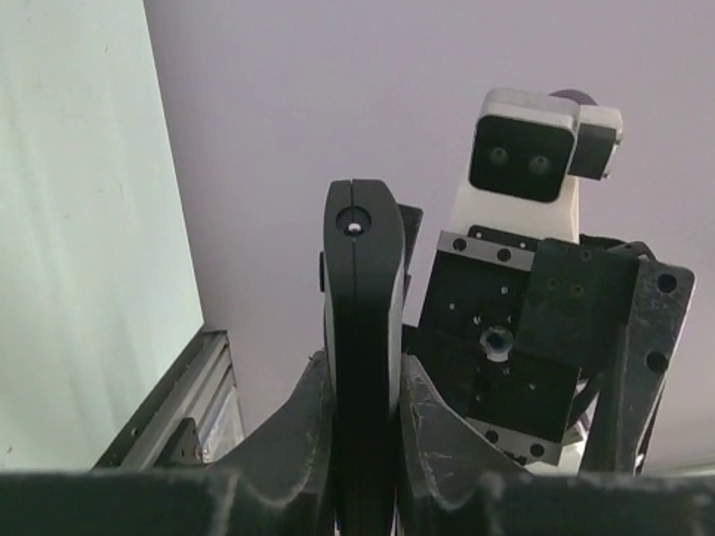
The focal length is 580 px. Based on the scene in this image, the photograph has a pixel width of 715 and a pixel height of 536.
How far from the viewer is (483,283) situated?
265 millimetres

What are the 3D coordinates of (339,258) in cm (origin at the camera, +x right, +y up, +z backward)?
(-0.3, 0.2, -9.9)

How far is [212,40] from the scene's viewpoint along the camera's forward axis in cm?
69.9

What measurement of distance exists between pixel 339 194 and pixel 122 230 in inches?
17.17

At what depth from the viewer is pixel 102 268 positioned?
0.453 m

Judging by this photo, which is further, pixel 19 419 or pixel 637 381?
pixel 19 419

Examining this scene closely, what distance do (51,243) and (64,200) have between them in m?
0.039

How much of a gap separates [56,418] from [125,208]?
0.678ft

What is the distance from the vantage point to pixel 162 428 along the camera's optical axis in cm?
53.5

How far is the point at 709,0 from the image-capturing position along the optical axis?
0.680 meters

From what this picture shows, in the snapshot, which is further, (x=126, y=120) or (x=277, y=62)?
(x=277, y=62)

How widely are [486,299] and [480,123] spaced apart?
0.079 meters

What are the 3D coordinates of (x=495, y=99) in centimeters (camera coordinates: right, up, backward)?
(6.2, 7.5, -25.9)

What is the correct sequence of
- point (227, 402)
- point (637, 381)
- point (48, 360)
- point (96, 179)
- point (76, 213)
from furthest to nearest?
point (227, 402) > point (96, 179) > point (76, 213) > point (48, 360) > point (637, 381)

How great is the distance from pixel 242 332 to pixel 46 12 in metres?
0.466

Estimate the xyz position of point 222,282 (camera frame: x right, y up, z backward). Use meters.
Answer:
(-0.178, -0.019, -0.771)

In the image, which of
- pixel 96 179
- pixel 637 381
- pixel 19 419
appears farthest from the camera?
pixel 96 179

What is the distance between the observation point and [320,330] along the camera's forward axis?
31.13 inches

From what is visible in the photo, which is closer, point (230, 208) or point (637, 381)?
point (637, 381)

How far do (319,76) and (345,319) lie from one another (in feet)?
2.166

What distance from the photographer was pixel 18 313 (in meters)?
0.337

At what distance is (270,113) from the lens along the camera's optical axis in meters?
0.720

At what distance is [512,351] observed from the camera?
25.0 centimetres
